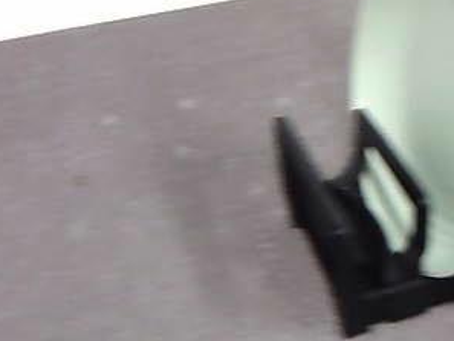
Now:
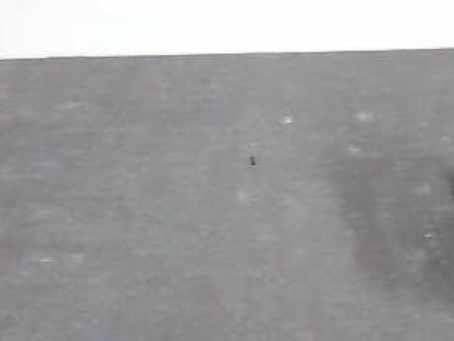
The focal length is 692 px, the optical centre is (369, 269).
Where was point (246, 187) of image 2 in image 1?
[80, 217]
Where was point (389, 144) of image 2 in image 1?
[216, 137]
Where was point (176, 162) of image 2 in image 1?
[2, 197]
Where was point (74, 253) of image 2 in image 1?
out of view
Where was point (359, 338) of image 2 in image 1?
out of view
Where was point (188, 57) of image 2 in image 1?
out of view
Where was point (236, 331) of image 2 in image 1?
out of view
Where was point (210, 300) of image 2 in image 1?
out of view
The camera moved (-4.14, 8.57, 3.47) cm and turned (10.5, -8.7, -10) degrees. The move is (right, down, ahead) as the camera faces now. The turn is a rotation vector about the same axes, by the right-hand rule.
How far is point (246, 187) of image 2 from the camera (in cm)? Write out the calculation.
Match in image 1: (80, 217)
Lens distortion: small
Corrected for the turn = (80, 217) rotated by (-10.5, 8.7, 10) degrees = (199, 305)
Parallax in y = 305 - 187 = 118 px
Pixels from centre = 305 - 269 = 36 px
Depth = (focal length * move down - pixels from centre * move ahead) / parallax = (692 * 8.57 - 36 * 3.47) / 118 = (5930.44 - 124.92) / 118 = 5805.52 / 118 = 49.2 cm
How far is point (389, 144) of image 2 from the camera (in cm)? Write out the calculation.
Match in image 1: (216, 137)
Lens distortion: small
Corrected for the turn = (216, 137) rotated by (-10.5, 8.7, 10) degrees = (338, 252)
Parallax in y = 252 - 144 = 108 px
Pixels from centre = 252 - 269 = -17 px
Depth = (focal length * move down - pixels from centre * move ahead) / parallax = (692 * 8.57 - (-17) * 3.47) / 108 = (5930.44 - (-58.99)) / 108 = 5989.43 / 108 = 55.5 cm
